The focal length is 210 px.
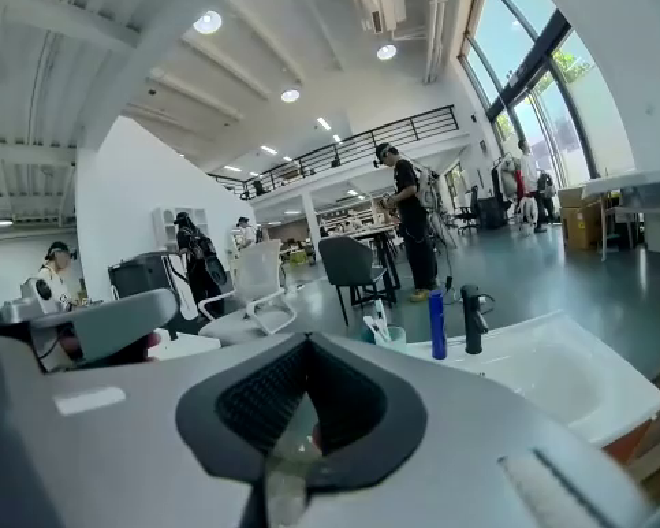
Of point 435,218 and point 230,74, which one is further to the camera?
point 230,74

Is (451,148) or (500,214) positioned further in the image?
(451,148)

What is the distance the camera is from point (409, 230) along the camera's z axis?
189.0cm

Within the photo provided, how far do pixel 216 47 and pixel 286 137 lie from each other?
3415 millimetres

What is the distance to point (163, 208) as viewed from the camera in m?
2.616

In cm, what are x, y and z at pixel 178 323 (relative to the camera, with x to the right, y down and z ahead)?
(-151.6, 65.9, 178.2)

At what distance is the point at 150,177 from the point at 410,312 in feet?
13.775

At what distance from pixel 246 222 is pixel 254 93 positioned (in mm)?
4378

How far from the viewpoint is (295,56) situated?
3873mm

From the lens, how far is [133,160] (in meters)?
2.171

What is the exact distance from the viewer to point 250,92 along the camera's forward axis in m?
4.779

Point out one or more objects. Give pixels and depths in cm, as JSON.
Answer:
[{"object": "cup", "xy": [388, 335], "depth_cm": 49.3}]

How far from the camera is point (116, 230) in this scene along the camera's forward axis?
1982 millimetres

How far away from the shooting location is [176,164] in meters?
3.038

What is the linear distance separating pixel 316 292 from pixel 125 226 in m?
3.045

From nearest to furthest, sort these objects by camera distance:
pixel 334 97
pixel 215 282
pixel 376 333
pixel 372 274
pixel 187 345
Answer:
pixel 376 333 < pixel 187 345 < pixel 372 274 < pixel 215 282 < pixel 334 97

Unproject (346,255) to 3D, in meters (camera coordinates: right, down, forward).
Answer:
(0.120, -0.063, 1.508)

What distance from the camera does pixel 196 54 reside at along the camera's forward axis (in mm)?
2774
